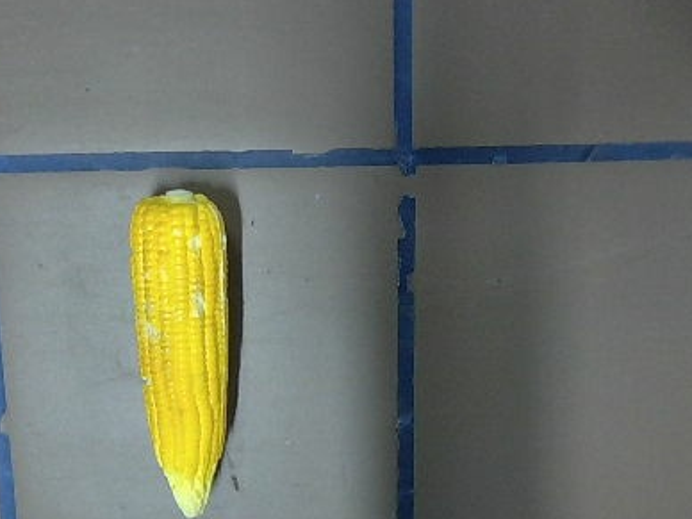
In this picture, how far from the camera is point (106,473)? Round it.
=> About 49 centimeters from the camera.
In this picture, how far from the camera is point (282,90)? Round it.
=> About 45 centimeters from the camera.
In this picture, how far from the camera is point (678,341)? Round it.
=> About 48 centimeters from the camera.
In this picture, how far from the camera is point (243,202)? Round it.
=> About 46 centimeters from the camera.
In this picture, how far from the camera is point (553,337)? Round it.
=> About 48 centimeters from the camera.
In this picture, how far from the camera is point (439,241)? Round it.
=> About 47 centimeters from the camera.
